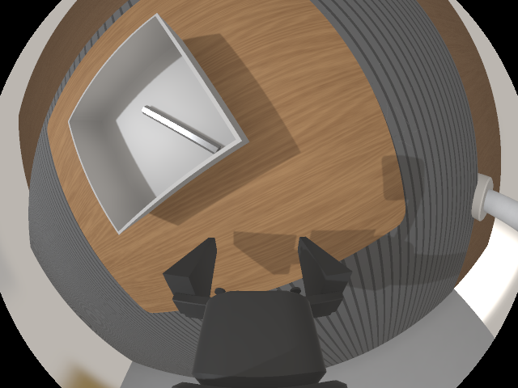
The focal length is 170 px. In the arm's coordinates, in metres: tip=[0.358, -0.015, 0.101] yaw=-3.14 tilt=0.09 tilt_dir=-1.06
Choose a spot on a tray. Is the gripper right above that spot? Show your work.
Tray: pixel (137, 142)
Going straight down, the gripper lands at: (258, 233)
Error right in the image: about -0.110 m
Error up in the image: about 0.087 m
Image right, in the arm's axes = (cos(yaw), sin(yaw)) = (cos(-3.14), sin(-3.14)) = (-1.000, -0.002)
Image up, in the arm's axes = (-sin(yaw), cos(yaw)) = (0.002, -1.000)
Move = error right * image right + error up * image up = -0.110 * (-1.000, -0.002) + 0.087 * (0.002, -1.000) = (0.110, -0.087) m
Goal = tip + move = (0.358, -0.015) + (0.110, -0.087) = (0.468, -0.102) m
Length of the move = sqrt(0.110^2 + (-0.087)^2) = 0.140 m
Lined up (within 0.02 m)? 0.140 >= 0.02, so no
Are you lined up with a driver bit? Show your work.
Driver bit: pixel (181, 129)
Going straight down, the gripper lands at: (258, 233)
Error right in the image: about -0.058 m
Error up in the image: about 0.091 m
Image right, in the arm's axes = (cos(yaw), sin(yaw)) = (cos(-3.14), sin(-3.14)) = (-1.000, -0.002)
Image up, in the arm's axes = (-sin(yaw), cos(yaw)) = (0.002, -1.000)
Move = error right * image right + error up * image up = -0.058 * (-1.000, -0.002) + 0.091 * (0.002, -1.000) = (0.058, -0.091) m
Goal = tip + move = (0.358, -0.015) + (0.058, -0.091) = (0.416, -0.106) m
Length of the move = sqrt(0.058^2 + (-0.091)^2) = 0.108 m
Lined up (within 0.02 m)? 0.108 >= 0.02, so no
